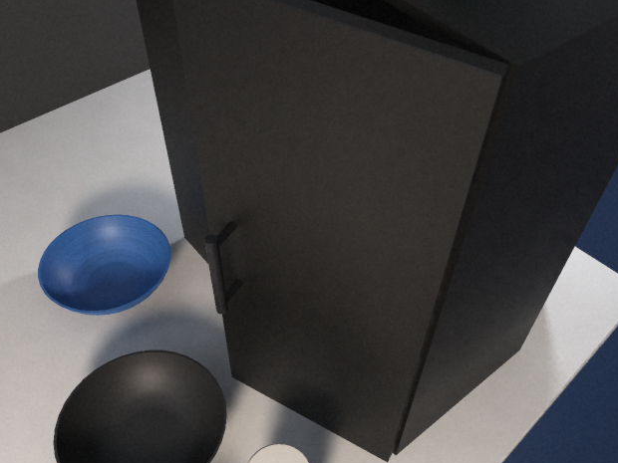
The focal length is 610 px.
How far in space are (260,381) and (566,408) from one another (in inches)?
41.90

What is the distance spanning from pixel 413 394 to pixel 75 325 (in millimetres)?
467

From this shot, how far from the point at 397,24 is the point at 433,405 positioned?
434 mm

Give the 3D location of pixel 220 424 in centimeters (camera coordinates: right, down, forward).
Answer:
(-9.8, 21.5, 67.6)

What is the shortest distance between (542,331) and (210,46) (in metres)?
0.614

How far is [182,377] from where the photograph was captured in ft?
2.400

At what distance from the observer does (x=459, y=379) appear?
669 mm

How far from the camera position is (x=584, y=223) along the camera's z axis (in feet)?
1.997

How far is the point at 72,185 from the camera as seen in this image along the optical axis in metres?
0.990

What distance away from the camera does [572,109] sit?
403 mm

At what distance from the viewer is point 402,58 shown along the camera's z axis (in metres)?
0.338

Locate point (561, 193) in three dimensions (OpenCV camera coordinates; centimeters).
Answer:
(20.9, -3.1, 49.9)

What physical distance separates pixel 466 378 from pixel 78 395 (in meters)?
0.443

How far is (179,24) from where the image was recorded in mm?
413

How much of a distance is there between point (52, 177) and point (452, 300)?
0.751 metres

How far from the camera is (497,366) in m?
0.767

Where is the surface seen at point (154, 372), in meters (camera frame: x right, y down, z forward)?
(-0.186, 0.170, 0.736)

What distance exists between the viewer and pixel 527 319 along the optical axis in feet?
2.326
